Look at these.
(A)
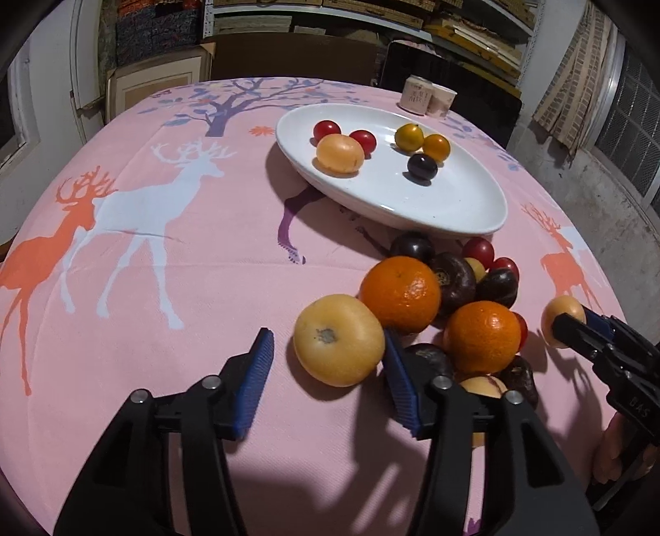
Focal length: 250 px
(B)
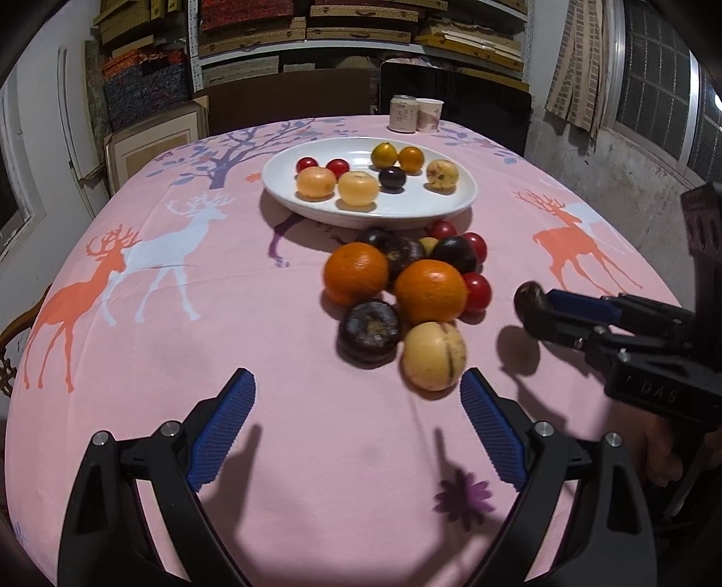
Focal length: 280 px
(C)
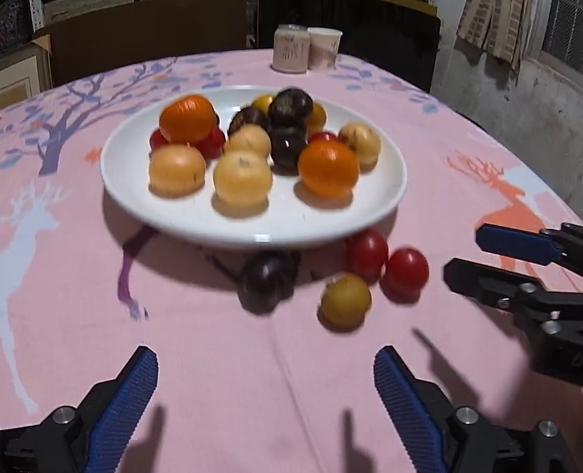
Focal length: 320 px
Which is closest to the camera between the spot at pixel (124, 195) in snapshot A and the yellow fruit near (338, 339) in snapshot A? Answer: the yellow fruit near (338, 339) in snapshot A
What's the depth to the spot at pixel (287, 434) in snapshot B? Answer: 0.134 m
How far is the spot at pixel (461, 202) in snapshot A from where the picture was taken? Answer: 0.239 m
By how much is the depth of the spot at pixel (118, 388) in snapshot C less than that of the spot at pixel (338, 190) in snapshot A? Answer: 0.082 m
